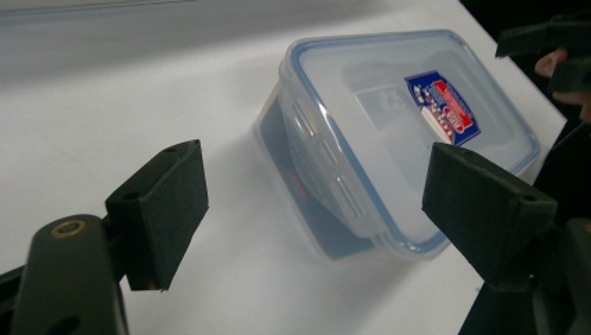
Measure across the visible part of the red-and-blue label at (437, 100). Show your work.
Actual span ≈ 5.0 cm
Edges: (421, 75), (465, 141)
Apparent span = √((465 - 421)² + (141 - 75)²) = 79 px
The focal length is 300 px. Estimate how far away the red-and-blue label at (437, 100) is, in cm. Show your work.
Depth = focal length · actual span / apparent span = 300 · 5.0 / 79 = 19.0 cm
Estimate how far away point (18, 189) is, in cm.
13.2
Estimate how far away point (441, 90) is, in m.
0.20
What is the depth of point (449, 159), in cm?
9.2
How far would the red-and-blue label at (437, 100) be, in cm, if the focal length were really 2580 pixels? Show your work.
Depth = focal length · actual span / apparent span = 2580 · 5.0 / 79 = 163.3 cm
